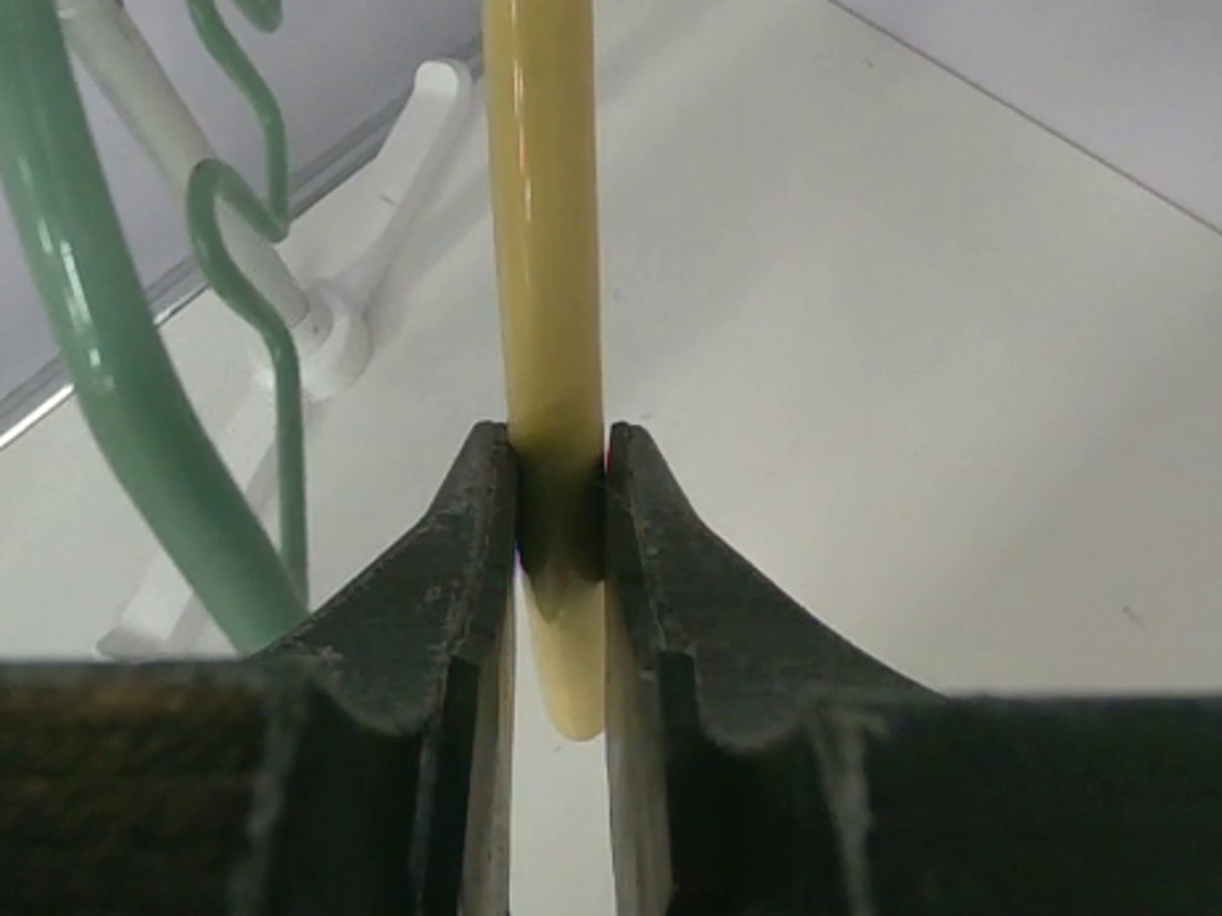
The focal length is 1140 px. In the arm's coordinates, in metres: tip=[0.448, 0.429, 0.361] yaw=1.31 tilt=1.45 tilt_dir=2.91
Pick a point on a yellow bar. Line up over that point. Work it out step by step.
Yellow bar: pixel (542, 399)
Spot straight below the gripper: (567, 443)
Gap right in the picture ≈ 0.003 m
Gap up in the picture ≈ -0.006 m (measured parallel to the ground, though from here the point appears above the landing spot)
Picture right, in the arm's axes = (cos(yaw), sin(yaw)) = (cos(1.31), sin(1.31)) = (0.258, 0.966)
Picture up, in the arm's axes = (-sin(yaw), cos(yaw)) = (-0.966, 0.258)
Move = gap right × picture right + gap up × picture up = 0.003 × (0.258, 0.966) + (-0.006) × (-0.966, 0.258) = (0.007, 0.001) m
Target = tip + move = (0.448, 0.429) + (0.007, 0.001) = (0.455, 0.430) m
Distance to move = √(0.007² + 0.001²) = 0.007 m
Lined up already (within 0.02 m)? 0.007 < 0.02, so yes
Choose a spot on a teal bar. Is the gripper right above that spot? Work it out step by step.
Teal bar: pixel (62, 233)
Spot straight below the gripper: (567, 443)
Gap right in the picture ≈ -0.050 m
Gap up in the picture ≈ 0.012 m
Picture right, in the arm's axes = (cos(yaw), sin(yaw)) = (cos(1.31), sin(1.31)) = (0.258, 0.966)
Picture up, in the arm's axes = (-sin(yaw), cos(yaw)) = (-0.966, 0.258)
Move = gap right × picture right + gap up × picture up = -0.050 × (0.258, 0.966) + 0.012 × (-0.966, 0.258) = (-0.024, -0.045) m
Target = tip + move = (0.448, 0.429) + (-0.024, -0.045) = (0.424, 0.384) m
Distance to move = √((-0.024)² + (-0.045)²) = 0.051 m
Lined up (within 0.02 m)? 0.051 ≥ 0.02, so no
